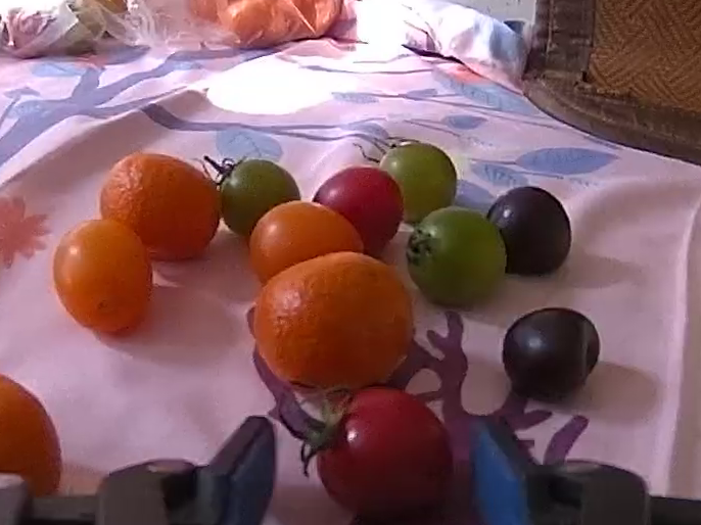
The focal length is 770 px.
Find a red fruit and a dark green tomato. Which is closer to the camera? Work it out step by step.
Red fruit: at (384, 458), depth ≈ 14.0 cm
Dark green tomato: at (549, 352), depth ≈ 17.2 cm
Comparison: 14.0 < 17.2
Answer: red fruit
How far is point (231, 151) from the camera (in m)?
0.281
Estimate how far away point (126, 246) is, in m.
0.189
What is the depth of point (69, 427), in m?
0.162
